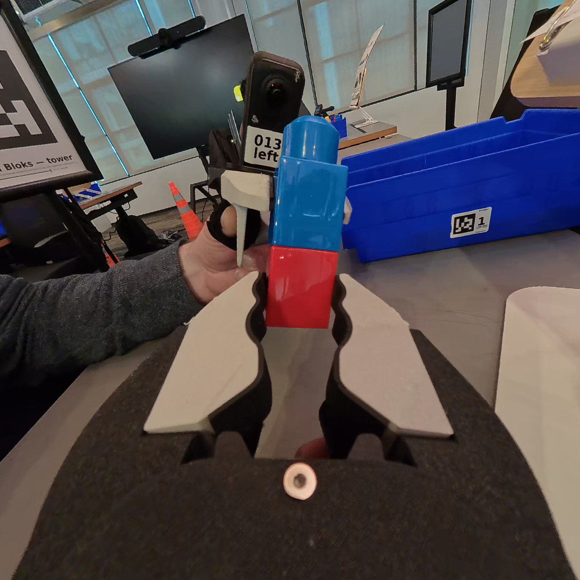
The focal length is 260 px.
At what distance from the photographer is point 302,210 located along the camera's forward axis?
0.121 meters

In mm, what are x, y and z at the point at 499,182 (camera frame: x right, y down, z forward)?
(217, -110, 271)

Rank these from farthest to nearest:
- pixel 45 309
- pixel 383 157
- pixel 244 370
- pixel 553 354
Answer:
pixel 383 157
pixel 45 309
pixel 553 354
pixel 244 370

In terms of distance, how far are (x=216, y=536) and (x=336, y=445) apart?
0.484 feet

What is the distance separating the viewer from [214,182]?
185mm

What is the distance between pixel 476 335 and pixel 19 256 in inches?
96.54

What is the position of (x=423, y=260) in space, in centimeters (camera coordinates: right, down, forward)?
(16.5, -3.6, 32.2)

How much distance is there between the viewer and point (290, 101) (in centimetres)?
22.4

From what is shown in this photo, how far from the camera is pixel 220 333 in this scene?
8.8 cm

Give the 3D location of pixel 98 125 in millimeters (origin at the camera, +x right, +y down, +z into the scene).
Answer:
(-3220, -2759, 4666)

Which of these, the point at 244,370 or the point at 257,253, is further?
the point at 257,253

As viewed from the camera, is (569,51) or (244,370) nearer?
(244,370)

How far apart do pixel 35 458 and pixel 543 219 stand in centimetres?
55.0

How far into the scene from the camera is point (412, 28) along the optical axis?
3824mm

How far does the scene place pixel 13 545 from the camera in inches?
6.73

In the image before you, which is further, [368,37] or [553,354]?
[368,37]

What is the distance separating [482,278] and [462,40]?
1.610 m

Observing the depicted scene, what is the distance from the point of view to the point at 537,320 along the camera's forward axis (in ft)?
0.661

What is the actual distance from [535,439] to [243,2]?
5.432 meters

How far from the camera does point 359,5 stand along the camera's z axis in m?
3.747

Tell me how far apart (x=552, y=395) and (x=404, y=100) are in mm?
5243

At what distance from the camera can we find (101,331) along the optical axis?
11.54 inches

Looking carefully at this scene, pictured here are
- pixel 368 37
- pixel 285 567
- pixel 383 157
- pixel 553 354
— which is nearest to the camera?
pixel 285 567
